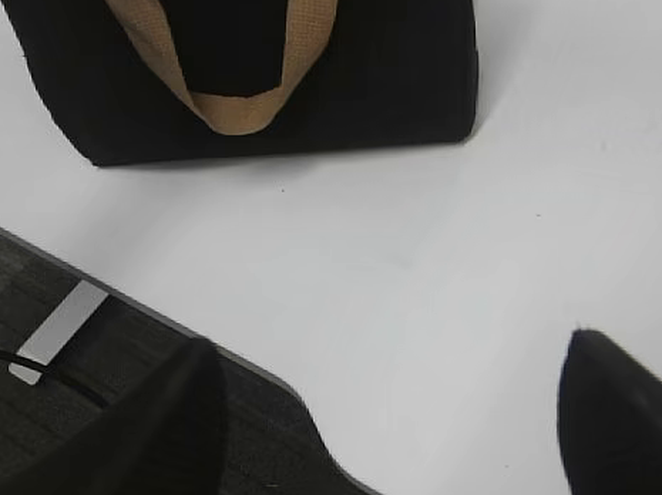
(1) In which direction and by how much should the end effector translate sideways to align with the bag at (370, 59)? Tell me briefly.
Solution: It comes to 0.007 metres to the left.
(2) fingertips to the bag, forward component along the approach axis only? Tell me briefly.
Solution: 0.267 metres along the approach axis.
